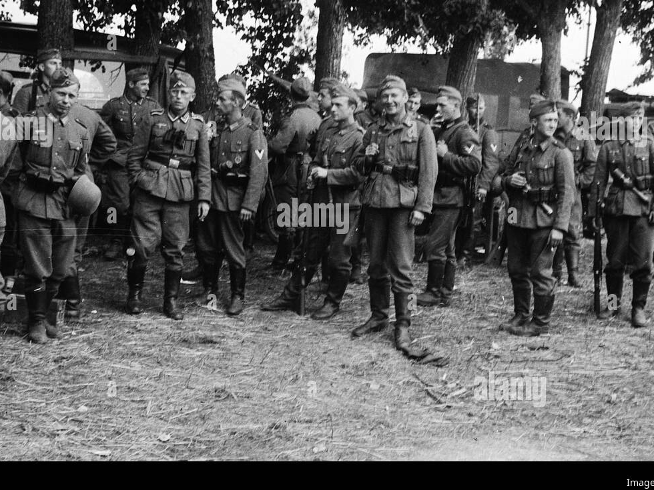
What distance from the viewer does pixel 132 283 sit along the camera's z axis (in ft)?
26.5

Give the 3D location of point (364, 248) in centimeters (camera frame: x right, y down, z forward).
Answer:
(48, 4, 1165)

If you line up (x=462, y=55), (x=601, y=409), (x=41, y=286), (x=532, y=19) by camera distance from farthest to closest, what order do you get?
(x=532, y=19) → (x=462, y=55) → (x=41, y=286) → (x=601, y=409)

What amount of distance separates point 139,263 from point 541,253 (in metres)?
3.45

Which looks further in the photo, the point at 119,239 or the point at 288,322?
the point at 119,239

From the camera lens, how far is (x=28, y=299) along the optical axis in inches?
274

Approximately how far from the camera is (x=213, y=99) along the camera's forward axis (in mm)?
13576

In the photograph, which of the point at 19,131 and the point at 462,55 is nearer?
the point at 19,131

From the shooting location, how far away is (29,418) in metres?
5.30

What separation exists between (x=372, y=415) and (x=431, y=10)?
427 inches

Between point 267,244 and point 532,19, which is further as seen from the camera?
point 532,19

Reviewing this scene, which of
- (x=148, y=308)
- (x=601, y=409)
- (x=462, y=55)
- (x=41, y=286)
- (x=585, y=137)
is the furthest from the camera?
(x=462, y=55)

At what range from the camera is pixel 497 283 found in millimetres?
9990

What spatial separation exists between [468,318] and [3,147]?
4594 millimetres

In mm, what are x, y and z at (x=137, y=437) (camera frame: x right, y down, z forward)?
(-1063, 1080, 5106)

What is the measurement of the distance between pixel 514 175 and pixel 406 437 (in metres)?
3.24

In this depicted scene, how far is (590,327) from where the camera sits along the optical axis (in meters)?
8.18

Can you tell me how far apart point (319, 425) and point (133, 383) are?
1.43 meters

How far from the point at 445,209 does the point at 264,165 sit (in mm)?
1806

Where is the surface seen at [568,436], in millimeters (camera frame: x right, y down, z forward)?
(1420, 1125, 5375)

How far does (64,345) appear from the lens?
22.7 ft

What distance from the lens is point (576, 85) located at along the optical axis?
25.6m

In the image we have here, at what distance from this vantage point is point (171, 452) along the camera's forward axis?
489cm
